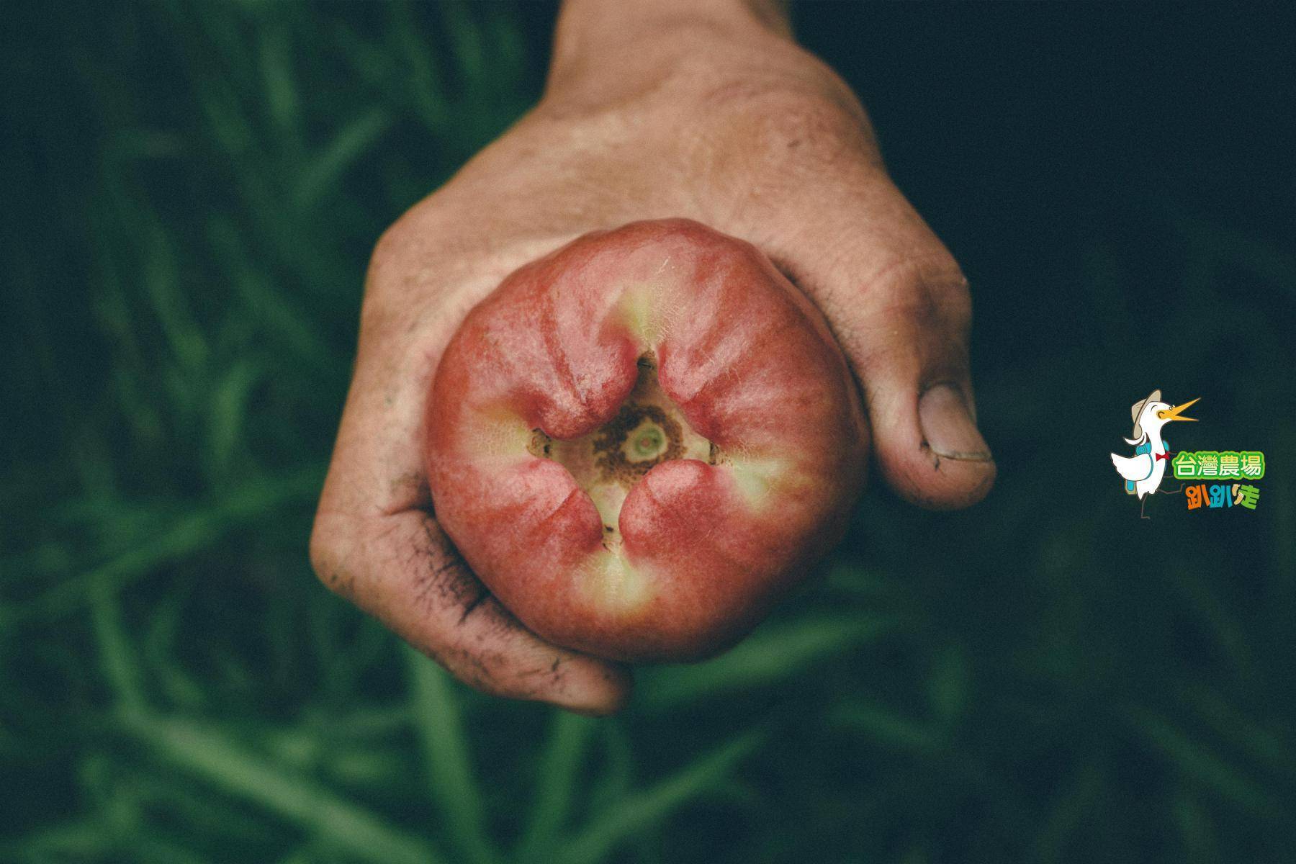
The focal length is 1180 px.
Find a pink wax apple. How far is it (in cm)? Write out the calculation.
Position in the image: (644, 441)
Edges: (512, 612), (777, 270)
Apparent size = √((777 − 512)² + (612 − 270)²) = 433 px
Actual size ≈ 7.4 cm
Depth = focal length × actual size ÷ apparent size = 1180 × 7.4 ÷ 433 = 20.2 cm
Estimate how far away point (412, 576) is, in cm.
23.4
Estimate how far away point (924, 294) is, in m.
0.214
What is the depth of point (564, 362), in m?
0.203
